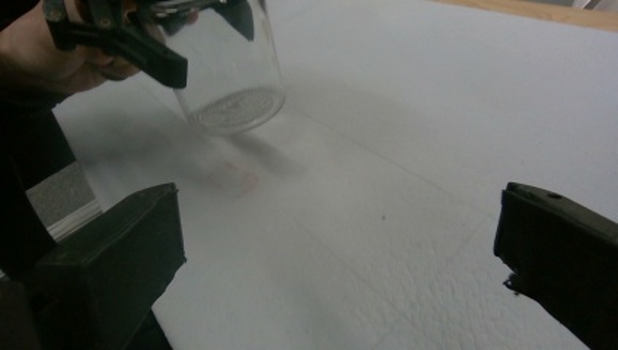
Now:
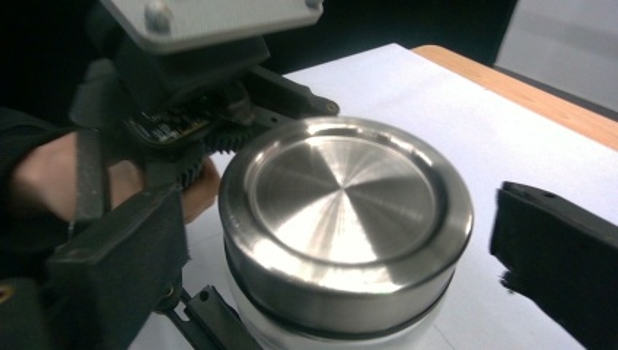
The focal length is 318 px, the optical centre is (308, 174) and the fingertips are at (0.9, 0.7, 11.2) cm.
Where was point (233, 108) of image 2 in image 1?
out of view
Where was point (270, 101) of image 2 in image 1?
out of view
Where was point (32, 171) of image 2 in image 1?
[3, 44]
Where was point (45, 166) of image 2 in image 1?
[12, 34]
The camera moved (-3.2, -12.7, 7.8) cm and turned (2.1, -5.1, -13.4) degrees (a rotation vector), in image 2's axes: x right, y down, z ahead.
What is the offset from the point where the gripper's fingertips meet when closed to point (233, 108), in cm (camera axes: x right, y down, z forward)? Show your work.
Match in image 1: out of view, so can't triangulate
Depth: about 12.5 cm
Right of the camera = (x - centre x) * depth / focal length = (233 - 308) * 12.5 / 318 = -2.9 cm
Down from the camera = (y - centre y) * depth / focal length = (108 - 174) * 12.5 / 318 = -2.6 cm
Offset = (right, down, depth) - fingertips = (-2.9, -2.6, 12.5) - (0.9, 0.7, 11.2) = (-3.8, -3.3, 1.3) cm
Between the fingers? no
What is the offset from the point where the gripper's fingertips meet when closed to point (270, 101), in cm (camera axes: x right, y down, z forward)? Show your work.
Match in image 1: out of view, so can't triangulate
Depth: about 15.0 cm
Right of the camera = (x - centre x) * depth / focal length = (270 - 308) * 15.0 / 318 = -1.8 cm
Down from the camera = (y - centre y) * depth / focal length = (101 - 174) * 15.0 / 318 = -3.4 cm
Offset = (right, down, depth) - fingertips = (-1.8, -3.4, 15.0) - (0.9, 0.7, 11.2) = (-2.7, -4.1, 3.8) cm
Between the fingers? no
